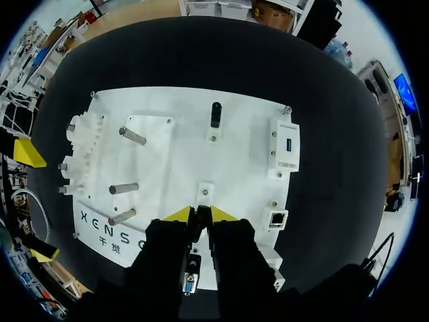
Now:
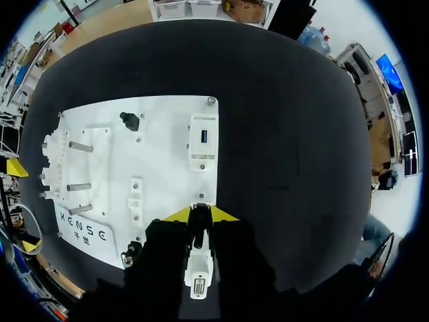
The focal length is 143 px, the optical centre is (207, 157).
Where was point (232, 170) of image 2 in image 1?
[298, 179]
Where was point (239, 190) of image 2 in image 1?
[302, 198]
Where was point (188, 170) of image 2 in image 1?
[264, 177]
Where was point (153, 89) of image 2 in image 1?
[224, 85]
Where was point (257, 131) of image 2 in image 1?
[317, 144]
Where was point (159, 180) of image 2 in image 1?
[234, 186]
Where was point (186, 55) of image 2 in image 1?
[253, 57]
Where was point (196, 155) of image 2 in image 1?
[281, 162]
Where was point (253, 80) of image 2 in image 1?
[313, 95]
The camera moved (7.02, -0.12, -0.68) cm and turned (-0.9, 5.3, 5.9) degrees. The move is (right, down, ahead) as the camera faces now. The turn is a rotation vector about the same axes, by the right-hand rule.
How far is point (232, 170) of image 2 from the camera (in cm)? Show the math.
In image 1: (298, 179)
Lens distortion: too large to triangulate
Estimated depth ≈ 16.2 cm
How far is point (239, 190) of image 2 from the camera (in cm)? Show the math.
In image 1: (302, 198)
Lens distortion: too large to triangulate
Estimated depth ≈ 16.0 cm
